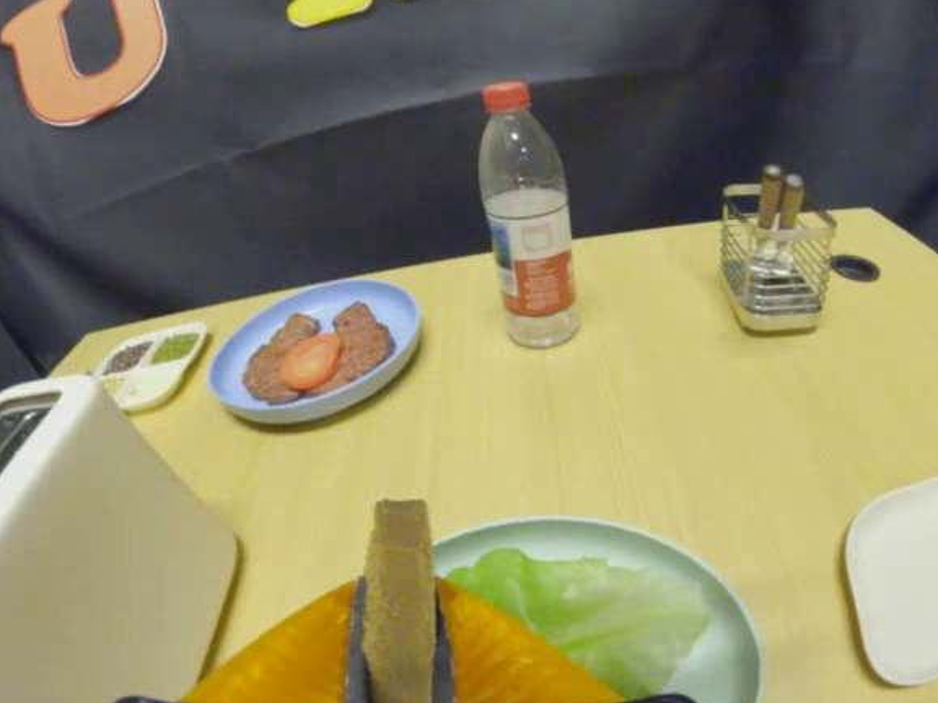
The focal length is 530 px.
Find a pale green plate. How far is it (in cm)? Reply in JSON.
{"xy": [718, 676], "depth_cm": 15.2}
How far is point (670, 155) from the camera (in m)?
0.61
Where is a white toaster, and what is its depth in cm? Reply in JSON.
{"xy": [31, 602], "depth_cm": 13.7}
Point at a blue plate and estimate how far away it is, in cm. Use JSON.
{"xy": [378, 293], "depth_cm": 54.0}
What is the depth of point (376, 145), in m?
0.66
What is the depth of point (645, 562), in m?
0.22
